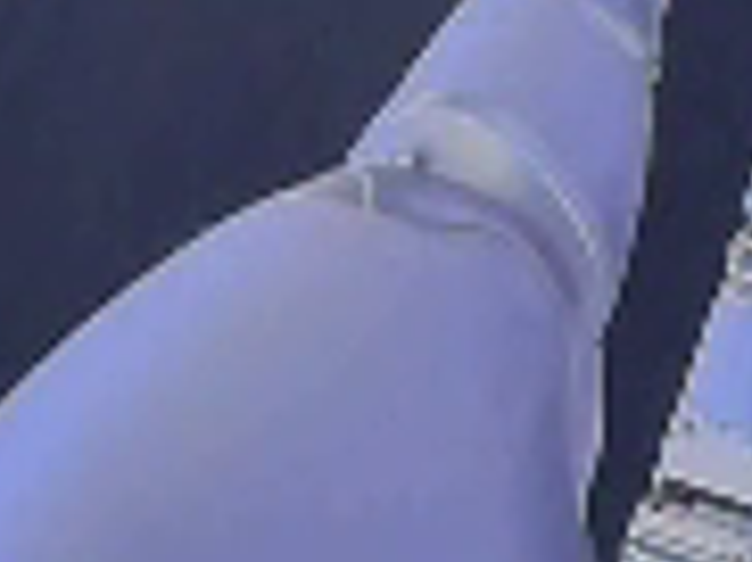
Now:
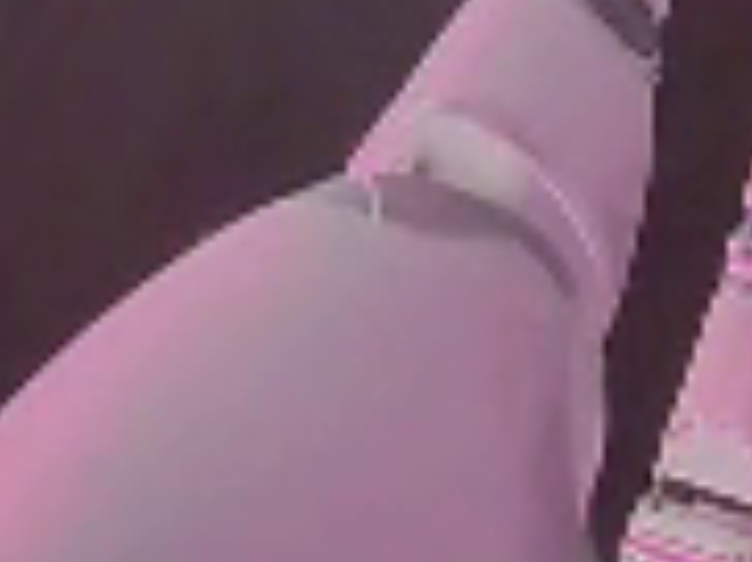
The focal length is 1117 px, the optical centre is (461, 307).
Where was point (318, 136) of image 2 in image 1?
[305, 145]
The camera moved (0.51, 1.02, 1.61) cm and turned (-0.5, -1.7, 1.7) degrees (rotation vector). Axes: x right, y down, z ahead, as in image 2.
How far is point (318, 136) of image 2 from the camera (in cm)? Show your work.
Same point in image 1: (305, 145)
Lens distortion: too large to triangulate
Estimated depth ≈ 83.0 cm
